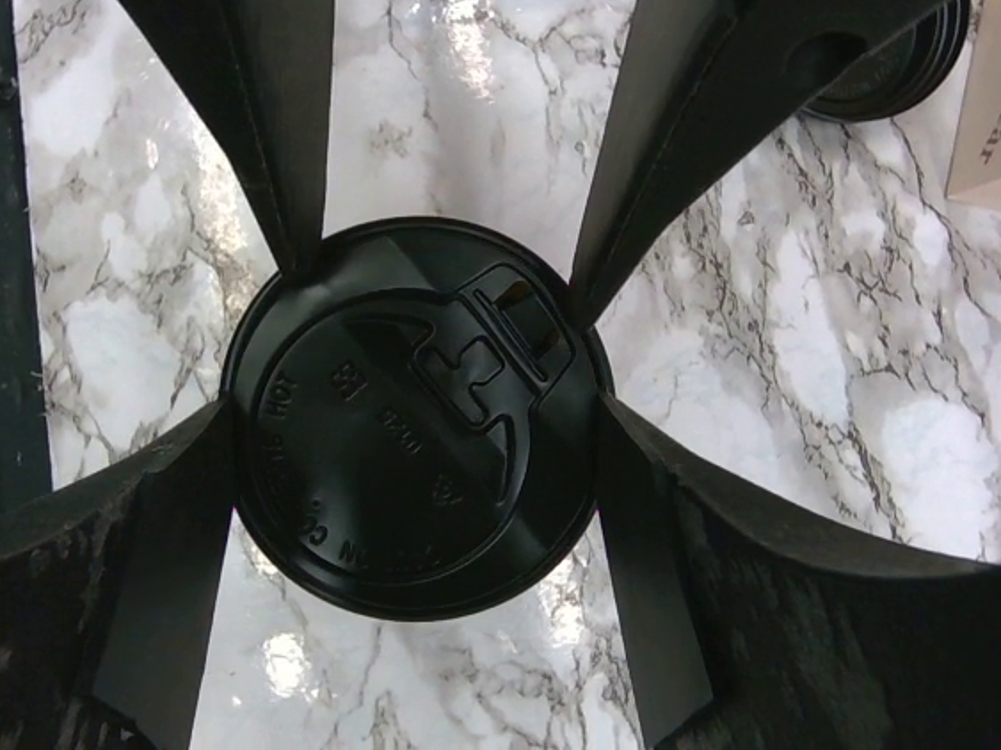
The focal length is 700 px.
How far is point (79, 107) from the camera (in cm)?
27.1
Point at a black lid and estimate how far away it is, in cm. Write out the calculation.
Pixel: (415, 386)
Edge pixels: (399, 221), (444, 615)
Apparent span = sqrt((444 - 399)^2 + (615 - 221)^2) = 397 px
Actual span ≈ 8.3 cm
Depth = focal length * actual span / apparent span = 700 * 8.3 / 397 = 14.6 cm
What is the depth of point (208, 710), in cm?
25.6
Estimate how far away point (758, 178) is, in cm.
27.1
